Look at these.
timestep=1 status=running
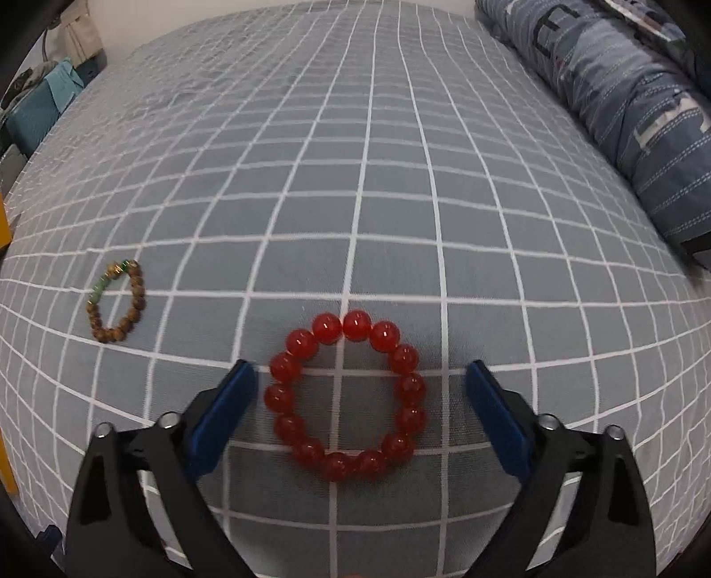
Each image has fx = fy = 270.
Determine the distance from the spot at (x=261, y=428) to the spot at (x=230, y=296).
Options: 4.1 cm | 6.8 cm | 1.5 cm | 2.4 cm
6.8 cm
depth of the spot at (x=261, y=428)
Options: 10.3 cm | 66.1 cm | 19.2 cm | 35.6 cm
10.3 cm
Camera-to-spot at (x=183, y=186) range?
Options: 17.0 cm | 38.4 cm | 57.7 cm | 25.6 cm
17.0 cm
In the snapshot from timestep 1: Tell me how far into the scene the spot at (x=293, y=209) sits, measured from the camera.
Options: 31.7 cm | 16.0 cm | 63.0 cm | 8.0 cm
16.0 cm
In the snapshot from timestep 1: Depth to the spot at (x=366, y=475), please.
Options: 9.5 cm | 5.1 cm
9.5 cm
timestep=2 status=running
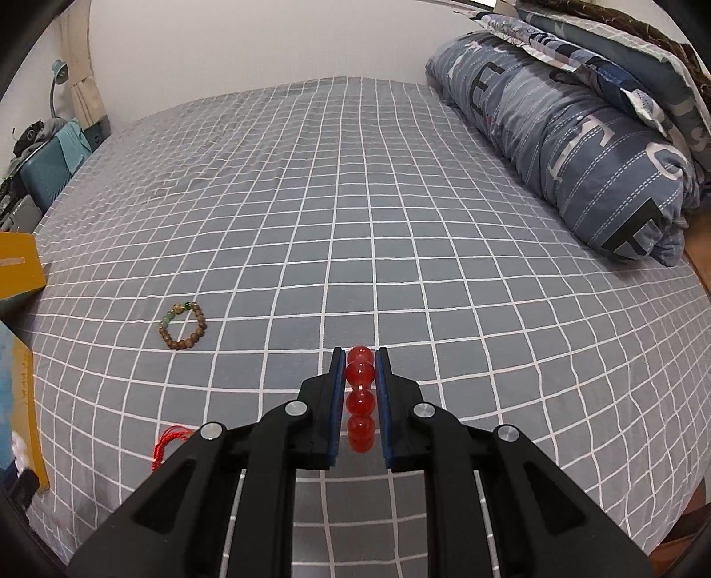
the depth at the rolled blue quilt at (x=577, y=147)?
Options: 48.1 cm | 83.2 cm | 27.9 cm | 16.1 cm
27.9 cm
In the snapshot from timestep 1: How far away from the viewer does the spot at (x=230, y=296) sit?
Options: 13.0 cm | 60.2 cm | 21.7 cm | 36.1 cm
13.0 cm
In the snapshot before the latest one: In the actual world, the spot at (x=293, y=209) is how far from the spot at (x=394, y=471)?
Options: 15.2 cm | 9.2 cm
15.2 cm
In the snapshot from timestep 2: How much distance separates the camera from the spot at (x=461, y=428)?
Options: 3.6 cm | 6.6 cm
6.6 cm
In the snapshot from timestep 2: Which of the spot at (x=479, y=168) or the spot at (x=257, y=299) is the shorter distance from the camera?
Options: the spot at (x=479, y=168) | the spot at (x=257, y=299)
the spot at (x=257, y=299)
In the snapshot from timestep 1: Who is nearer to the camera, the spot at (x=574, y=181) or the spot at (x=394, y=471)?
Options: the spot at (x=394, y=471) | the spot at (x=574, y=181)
the spot at (x=394, y=471)
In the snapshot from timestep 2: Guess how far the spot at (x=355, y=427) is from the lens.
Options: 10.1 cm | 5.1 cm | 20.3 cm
10.1 cm
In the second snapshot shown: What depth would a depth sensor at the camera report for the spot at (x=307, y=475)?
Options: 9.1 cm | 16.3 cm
16.3 cm
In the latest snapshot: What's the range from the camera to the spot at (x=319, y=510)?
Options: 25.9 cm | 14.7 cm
14.7 cm
